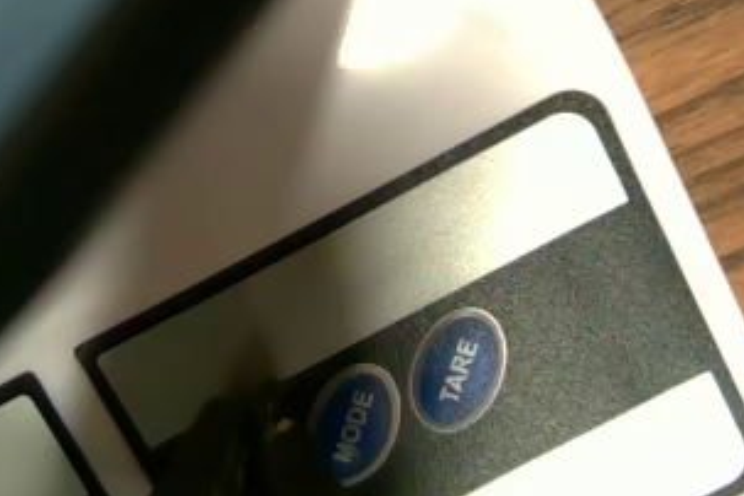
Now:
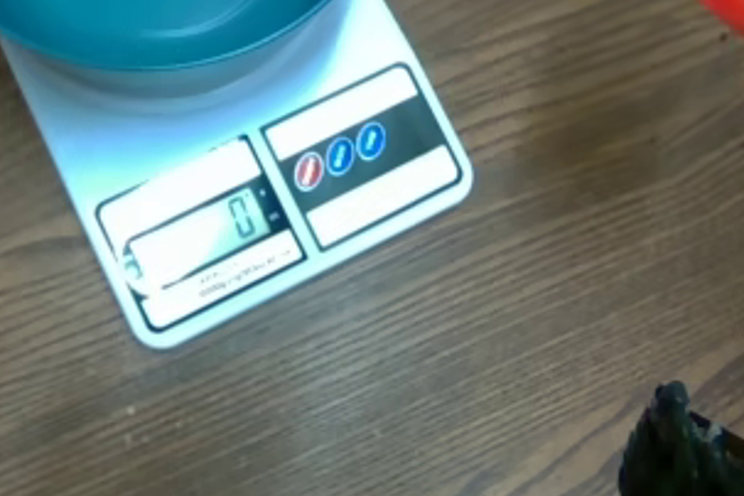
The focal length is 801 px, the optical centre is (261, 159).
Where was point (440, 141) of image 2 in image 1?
[694, 357]
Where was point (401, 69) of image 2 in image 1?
[574, 118]
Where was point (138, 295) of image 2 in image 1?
out of view
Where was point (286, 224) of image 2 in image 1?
out of view
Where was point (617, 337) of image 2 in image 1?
out of view
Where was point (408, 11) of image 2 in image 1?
out of view
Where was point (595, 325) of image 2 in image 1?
out of view
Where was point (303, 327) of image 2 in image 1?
out of view
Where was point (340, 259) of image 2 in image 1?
out of view
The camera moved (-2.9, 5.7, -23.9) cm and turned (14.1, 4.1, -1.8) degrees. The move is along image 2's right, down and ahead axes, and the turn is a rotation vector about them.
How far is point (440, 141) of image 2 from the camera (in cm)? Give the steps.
Same point in image 1: (694, 357)
Lens distortion: small
Corrected for the turn = (694, 357) rotated by (-14.1, -4.1, 1.8) degrees = (651, 587)
Parallax in y = 587 - 141 = 446 px
Pixels from centre = 587 - 159 = 428 px
Depth = (focal length · move down - pixels from centre · move ahead) / parallax = (801 · 5.7 - 428 · (-23.9)) / 446 = (4565.7 - (-10229.2)) / 446 = 14794.9 / 446 = 33.2 cm
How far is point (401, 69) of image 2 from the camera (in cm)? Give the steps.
Same point in image 1: (574, 118)
Lens distortion: small
Corrected for the turn = (574, 118) rotated by (-14.1, -4.1, 1.8) degrees = (513, 325)
Parallax in y = 325 - 69 = 256 px
Pixels from centre = 325 - 159 = 166 px
Depth = (focal length · move down - pixels from centre · move ahead) / parallax = (801 · 5.7 - 166 · (-23.9)) / 256 = (4565.7 - (-3967.4)) / 256 = 8533.1 / 256 = 33.3 cm
